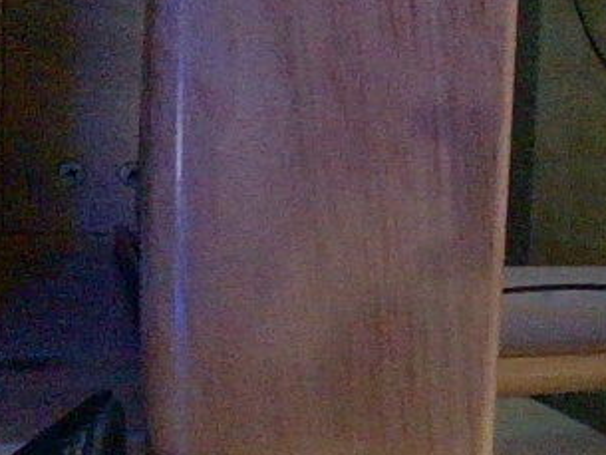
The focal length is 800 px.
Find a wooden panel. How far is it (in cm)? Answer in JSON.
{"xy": [330, 167], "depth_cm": 9.1}
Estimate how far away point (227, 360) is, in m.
0.091
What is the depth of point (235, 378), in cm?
9.1
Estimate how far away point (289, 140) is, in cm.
8.9
